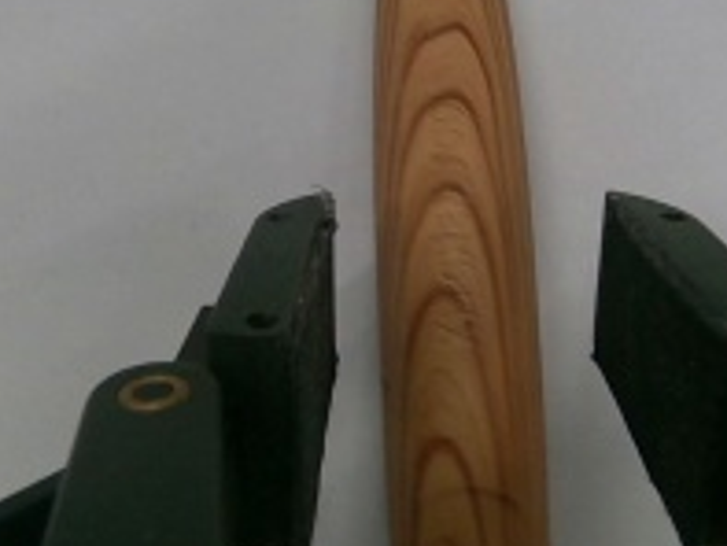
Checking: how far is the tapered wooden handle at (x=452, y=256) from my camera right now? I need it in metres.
0.108
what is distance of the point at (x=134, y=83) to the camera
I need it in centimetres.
13.4
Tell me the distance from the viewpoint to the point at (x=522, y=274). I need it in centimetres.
10.7
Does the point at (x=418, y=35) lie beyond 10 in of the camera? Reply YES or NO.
NO.
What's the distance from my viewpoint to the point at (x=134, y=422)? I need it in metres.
0.066
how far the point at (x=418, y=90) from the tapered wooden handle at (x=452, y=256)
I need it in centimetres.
2.5
